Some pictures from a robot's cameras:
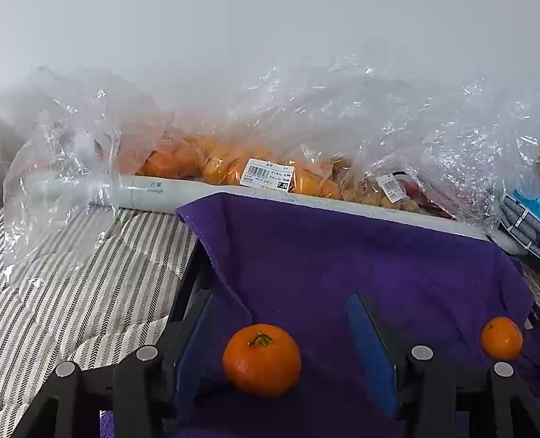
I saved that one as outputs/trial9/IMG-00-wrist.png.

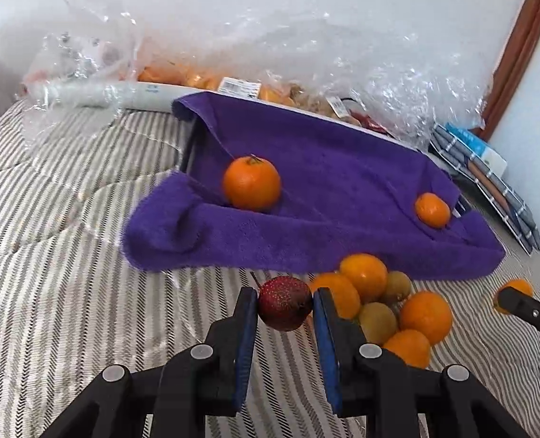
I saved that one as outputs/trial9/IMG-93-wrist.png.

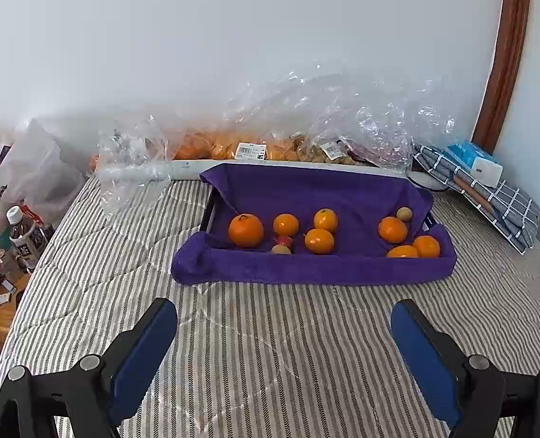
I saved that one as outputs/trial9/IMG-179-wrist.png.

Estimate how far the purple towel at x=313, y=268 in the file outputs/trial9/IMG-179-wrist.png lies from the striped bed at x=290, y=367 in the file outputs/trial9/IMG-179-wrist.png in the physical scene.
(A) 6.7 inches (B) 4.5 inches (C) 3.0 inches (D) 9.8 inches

B

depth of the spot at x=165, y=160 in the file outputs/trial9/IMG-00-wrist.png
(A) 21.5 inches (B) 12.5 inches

B

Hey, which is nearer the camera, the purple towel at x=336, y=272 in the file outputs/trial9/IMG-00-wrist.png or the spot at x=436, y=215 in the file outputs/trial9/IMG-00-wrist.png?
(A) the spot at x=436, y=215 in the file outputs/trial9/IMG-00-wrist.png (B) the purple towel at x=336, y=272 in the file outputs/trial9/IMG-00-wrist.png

B

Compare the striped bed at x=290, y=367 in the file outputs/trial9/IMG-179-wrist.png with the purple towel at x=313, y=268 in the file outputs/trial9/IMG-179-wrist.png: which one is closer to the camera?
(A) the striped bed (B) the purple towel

A

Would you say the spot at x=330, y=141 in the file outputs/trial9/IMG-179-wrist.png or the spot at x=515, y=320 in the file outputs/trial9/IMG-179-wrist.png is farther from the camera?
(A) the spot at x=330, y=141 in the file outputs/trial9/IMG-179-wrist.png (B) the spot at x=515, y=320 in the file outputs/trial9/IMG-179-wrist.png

A

